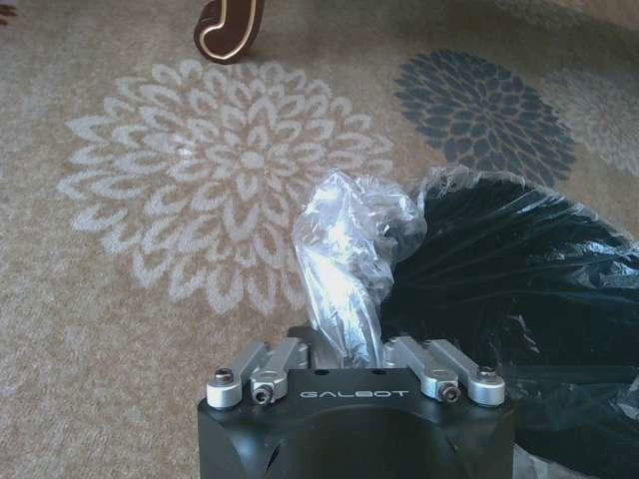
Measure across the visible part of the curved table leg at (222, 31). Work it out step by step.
True span ≈ 9.7 cm
Opposite edges: (194, 31), (257, 31)
Span in pixels = 257 - 194 = 63 px
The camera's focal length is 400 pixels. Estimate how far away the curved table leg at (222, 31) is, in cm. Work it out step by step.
Distance = focal length · true span / span in pixels = 400 · 9.7 / 63 = 61.6 cm
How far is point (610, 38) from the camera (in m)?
1.089
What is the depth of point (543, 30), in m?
1.003
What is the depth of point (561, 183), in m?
0.702
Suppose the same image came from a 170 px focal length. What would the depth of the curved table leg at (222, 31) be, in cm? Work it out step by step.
Distance = focal length · true span / span in pixels = 170 · 9.7 / 63 = 26.2 cm
